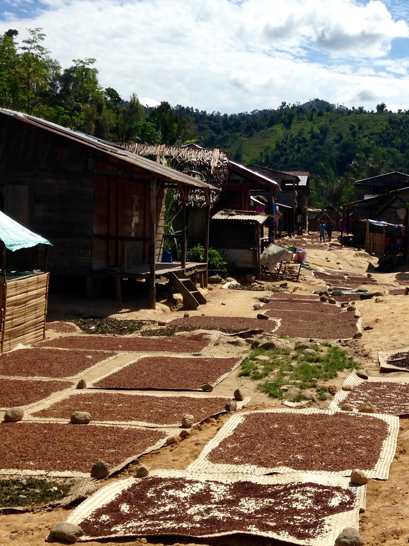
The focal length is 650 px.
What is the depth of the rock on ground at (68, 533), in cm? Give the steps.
Edges: (50, 528), (83, 535)
Physical size ≈ 21.9 cm
Apparent size = √((83 - 50)² + (535 - 528)²) = 34 px
Distance from the camera = focal length · physical size / apparent size = 650 · 21.9 / 34 = 418.7 cm
